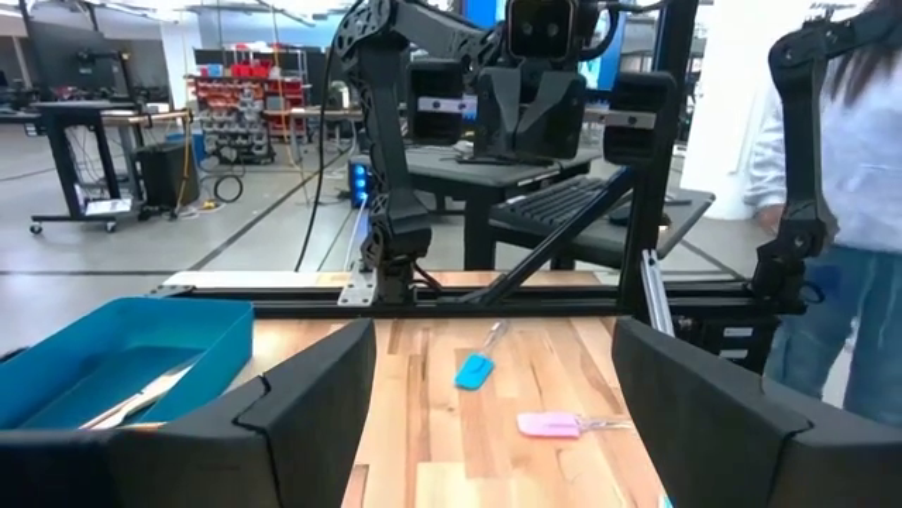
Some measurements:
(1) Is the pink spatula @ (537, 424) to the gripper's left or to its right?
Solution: right
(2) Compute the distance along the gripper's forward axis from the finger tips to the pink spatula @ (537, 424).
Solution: about 283 mm
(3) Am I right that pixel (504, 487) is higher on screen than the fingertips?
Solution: no
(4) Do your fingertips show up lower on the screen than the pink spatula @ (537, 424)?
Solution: no
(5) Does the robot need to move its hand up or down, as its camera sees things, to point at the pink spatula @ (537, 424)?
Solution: down
